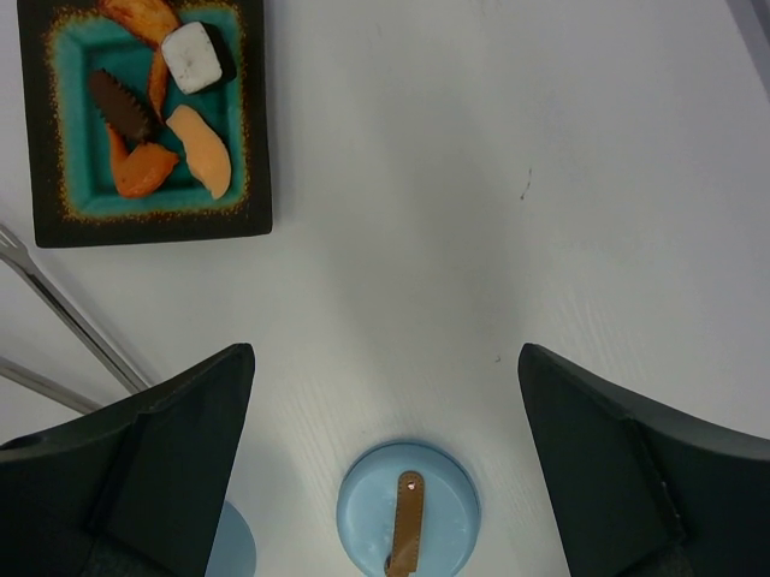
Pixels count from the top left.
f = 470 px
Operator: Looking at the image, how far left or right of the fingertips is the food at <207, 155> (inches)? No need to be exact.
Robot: Best guess: 5 in left.
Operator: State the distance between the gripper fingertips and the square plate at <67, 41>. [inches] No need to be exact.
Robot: Distance is 16 in.
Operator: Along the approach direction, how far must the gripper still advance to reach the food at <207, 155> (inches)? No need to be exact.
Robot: Estimated 9 in.
